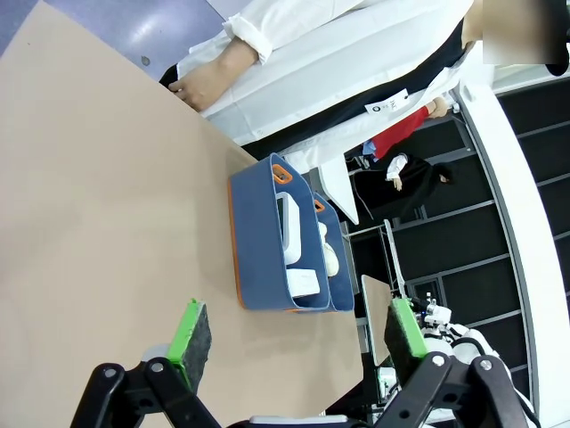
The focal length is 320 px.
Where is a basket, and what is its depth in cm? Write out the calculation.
Location: (257, 233)
Opposite edges: (263, 159), (286, 309)
Size in the image = √((286 - 263)² + (309 - 159)²) = 152 px
Physical size ≈ 25.4 cm
Depth = focal length · physical size / size in the image = 320 · 25.4 / 152 = 53.5 cm
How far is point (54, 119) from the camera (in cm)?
27.5
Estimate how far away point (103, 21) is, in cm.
134.1
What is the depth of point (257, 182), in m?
0.547
